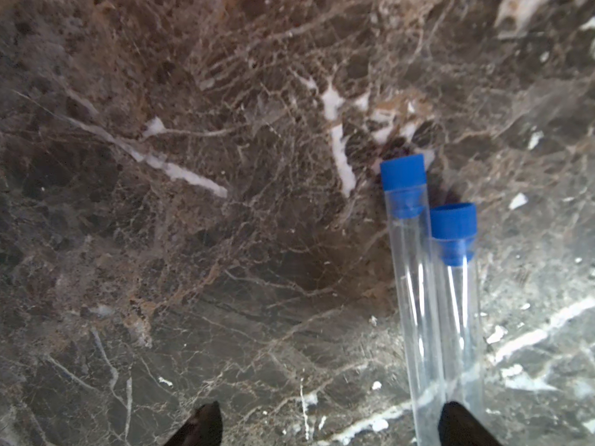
> Determine the length of the blue stopper near x=452, y=218. Give it in centimetres.
Probably 2.3 cm.
> Estimate depth: the test tube near x=403, y=171. Give it in centimetres.
Roughly 10.2 cm from the viewpoint.
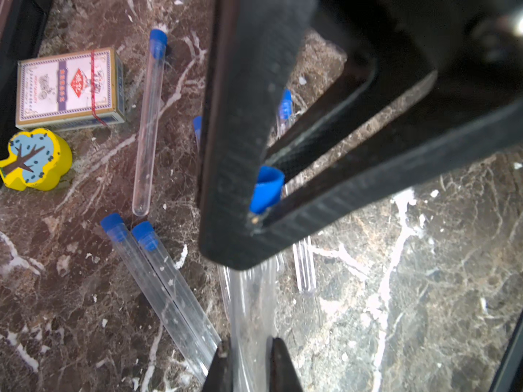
> Estimate depth: the yellow tree block. Give it in centimetres.
Roughly 20.9 cm from the viewpoint.
